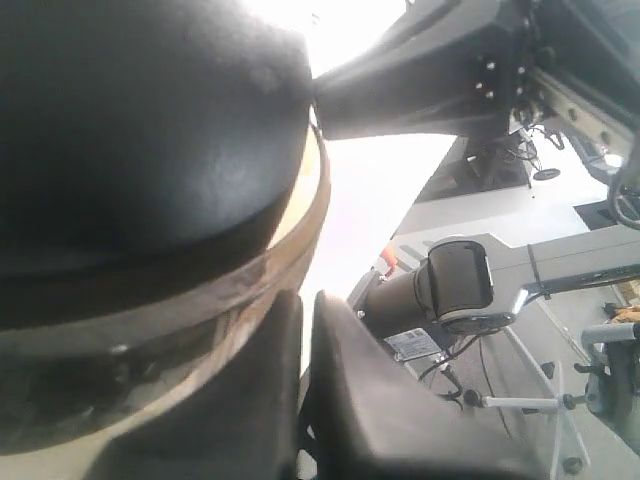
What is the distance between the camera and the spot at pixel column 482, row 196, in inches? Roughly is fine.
47 inches.

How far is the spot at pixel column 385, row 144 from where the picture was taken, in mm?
793 millimetres.

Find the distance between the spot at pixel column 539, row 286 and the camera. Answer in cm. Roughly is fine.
45 centimetres.

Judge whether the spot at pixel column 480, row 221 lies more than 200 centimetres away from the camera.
Nope.

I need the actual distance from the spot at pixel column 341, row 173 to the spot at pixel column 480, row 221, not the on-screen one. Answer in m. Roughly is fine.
0.61 metres.

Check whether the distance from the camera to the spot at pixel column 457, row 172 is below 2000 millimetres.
Yep.

